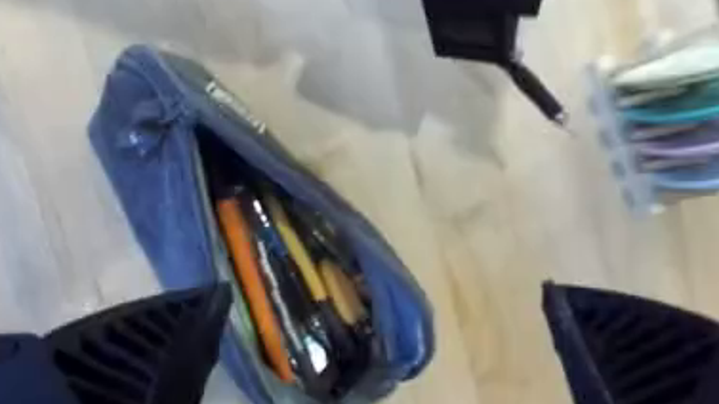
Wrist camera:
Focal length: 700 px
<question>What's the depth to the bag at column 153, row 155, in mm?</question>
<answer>347 mm</answer>
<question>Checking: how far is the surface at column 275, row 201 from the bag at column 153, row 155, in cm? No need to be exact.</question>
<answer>8 cm</answer>
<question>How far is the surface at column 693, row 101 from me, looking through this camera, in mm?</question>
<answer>451 mm</answer>
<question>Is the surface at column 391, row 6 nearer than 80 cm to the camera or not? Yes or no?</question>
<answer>Yes</answer>
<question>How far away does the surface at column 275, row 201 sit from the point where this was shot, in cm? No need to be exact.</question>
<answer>40 cm</answer>
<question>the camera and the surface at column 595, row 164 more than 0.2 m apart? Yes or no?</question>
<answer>Yes</answer>
